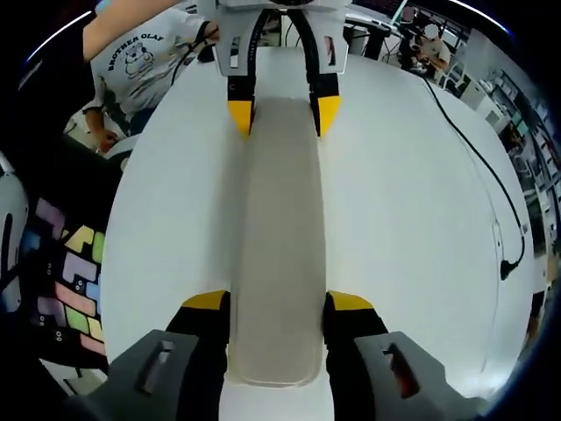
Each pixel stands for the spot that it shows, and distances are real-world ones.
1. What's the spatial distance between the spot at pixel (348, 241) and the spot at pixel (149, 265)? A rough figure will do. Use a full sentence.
The Euclidean distance from the spot at pixel (348, 241) to the spot at pixel (149, 265) measures 18 centimetres.
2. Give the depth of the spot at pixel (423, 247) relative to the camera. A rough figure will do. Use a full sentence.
The distance between the lens and the spot at pixel (423, 247) is 14 centimetres.
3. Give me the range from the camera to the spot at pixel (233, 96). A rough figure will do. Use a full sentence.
The distance from the camera to the spot at pixel (233, 96) is 13 centimetres.
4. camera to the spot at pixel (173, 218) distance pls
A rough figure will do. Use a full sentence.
The spot at pixel (173, 218) is at a depth of 15 centimetres.
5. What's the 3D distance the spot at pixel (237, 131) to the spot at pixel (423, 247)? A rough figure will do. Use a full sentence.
The segment joining the spot at pixel (237, 131) and the spot at pixel (423, 247) has a length of 23 centimetres.
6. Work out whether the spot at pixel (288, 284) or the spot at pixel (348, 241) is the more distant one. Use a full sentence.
Comparing the spot at pixel (348, 241) and the spot at pixel (288, 284), the more distant object is the spot at pixel (348, 241).
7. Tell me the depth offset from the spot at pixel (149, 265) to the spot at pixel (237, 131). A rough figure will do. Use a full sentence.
The distance from the camera to the spot at pixel (237, 131) minus the distance to the spot at pixel (149, 265) comes out to 5 centimetres.
